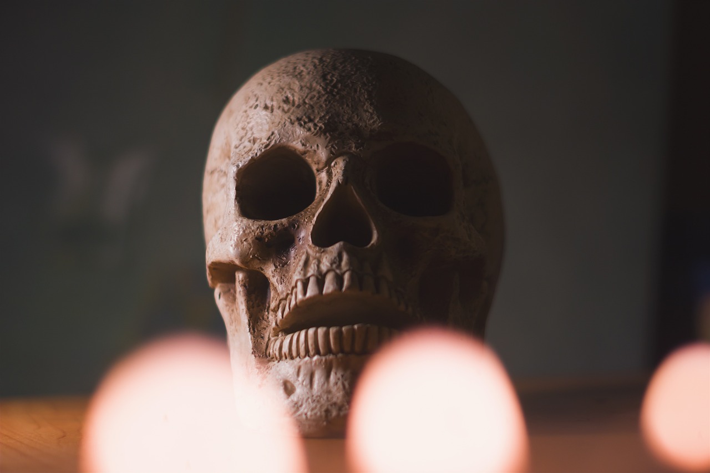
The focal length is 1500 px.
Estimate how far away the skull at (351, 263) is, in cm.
70.7
